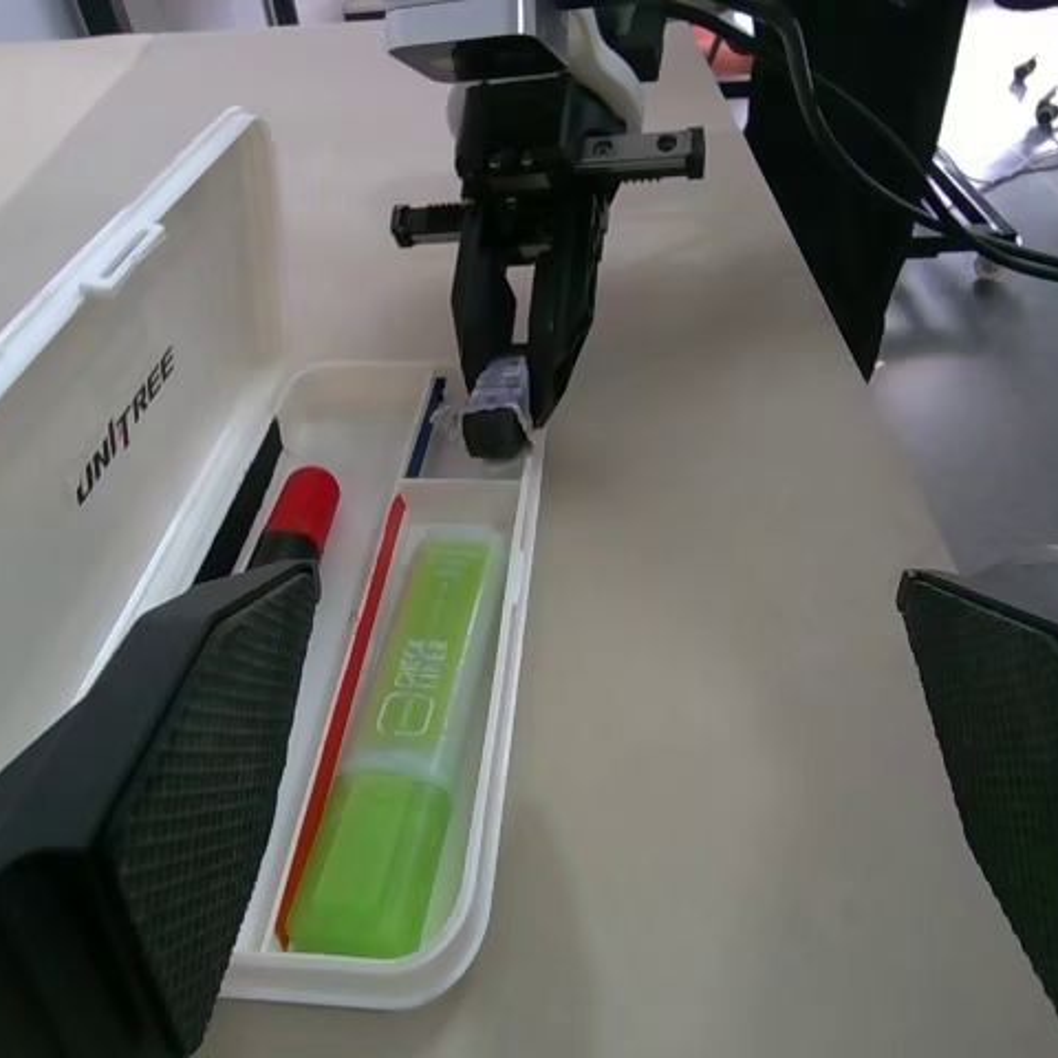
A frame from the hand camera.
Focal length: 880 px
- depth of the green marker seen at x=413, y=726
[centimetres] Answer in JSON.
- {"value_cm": 19.6}
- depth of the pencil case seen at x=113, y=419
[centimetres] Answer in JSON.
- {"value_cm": 19.4}
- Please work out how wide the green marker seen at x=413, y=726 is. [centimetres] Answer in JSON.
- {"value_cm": 2.5}
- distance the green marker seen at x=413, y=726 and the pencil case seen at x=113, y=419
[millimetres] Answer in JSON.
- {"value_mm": 96}
